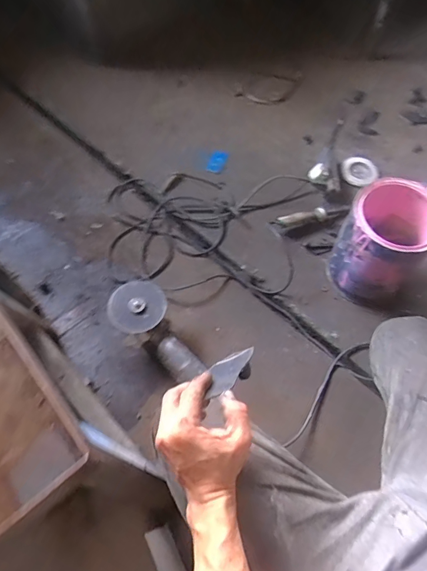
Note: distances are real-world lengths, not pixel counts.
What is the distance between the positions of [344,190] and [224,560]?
32.23 inches

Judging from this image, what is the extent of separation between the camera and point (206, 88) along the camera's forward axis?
43.16 inches

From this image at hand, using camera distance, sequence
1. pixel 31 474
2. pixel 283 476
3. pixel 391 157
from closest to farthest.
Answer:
pixel 31 474 → pixel 283 476 → pixel 391 157

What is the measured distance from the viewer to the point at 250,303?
84.5 centimetres

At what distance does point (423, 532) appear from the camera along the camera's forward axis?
1.343ft

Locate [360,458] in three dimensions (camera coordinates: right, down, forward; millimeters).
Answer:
(254, 299, 675)

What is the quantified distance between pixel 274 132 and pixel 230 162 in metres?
0.136

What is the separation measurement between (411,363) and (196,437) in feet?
1.199

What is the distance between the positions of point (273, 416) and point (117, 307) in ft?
1.144

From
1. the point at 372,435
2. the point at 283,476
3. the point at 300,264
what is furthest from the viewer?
the point at 300,264

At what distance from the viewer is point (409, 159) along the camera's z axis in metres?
1.019

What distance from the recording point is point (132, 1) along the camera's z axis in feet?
3.663

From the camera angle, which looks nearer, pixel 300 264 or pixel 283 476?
pixel 283 476

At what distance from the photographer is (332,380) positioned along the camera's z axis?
0.743 m

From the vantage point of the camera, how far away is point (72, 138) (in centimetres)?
104.4

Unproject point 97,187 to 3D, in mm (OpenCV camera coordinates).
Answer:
(-270, -227, 974)

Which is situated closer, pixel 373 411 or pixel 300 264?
pixel 373 411

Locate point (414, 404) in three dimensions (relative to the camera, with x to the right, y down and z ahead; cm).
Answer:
(27.9, 16.5, 54.2)

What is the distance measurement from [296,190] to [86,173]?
1.635 ft

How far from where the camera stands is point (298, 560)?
0.413m

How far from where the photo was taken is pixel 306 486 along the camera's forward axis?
0.471 m

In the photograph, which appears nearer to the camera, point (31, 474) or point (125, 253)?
point (31, 474)

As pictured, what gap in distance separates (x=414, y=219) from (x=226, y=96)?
605 millimetres
